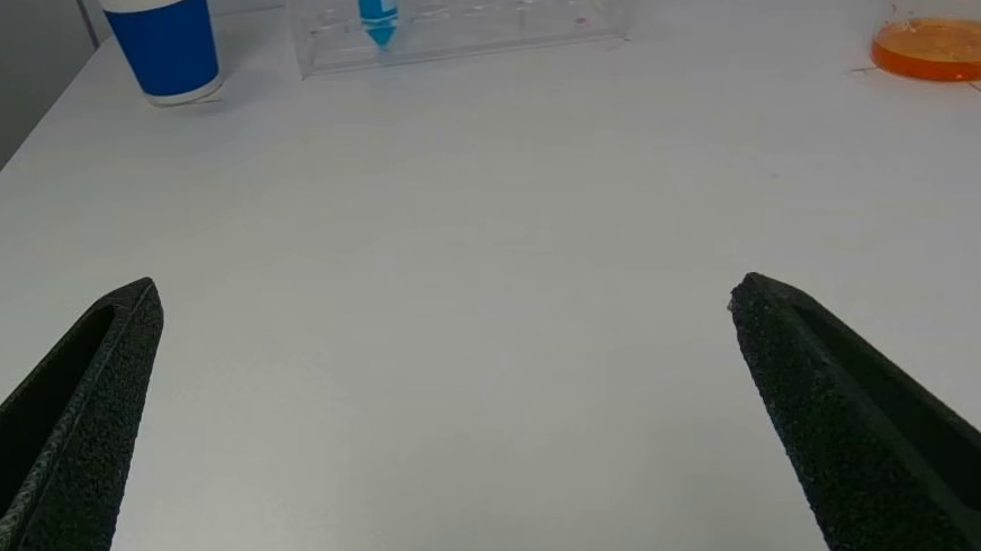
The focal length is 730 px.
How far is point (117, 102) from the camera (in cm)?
53.8
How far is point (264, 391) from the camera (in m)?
0.298
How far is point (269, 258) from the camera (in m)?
0.365
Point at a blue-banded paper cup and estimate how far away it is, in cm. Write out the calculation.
Position in the image: (153, 0)
Opposite edges: (115, 33), (209, 17)
Apparent span = √((209 − 115)² + (33 − 17)²) = 95 px
Real span ≈ 6.3 cm
Distance = focal length × real span / apparent span = 730 × 6.3 / 95 = 48.4 cm
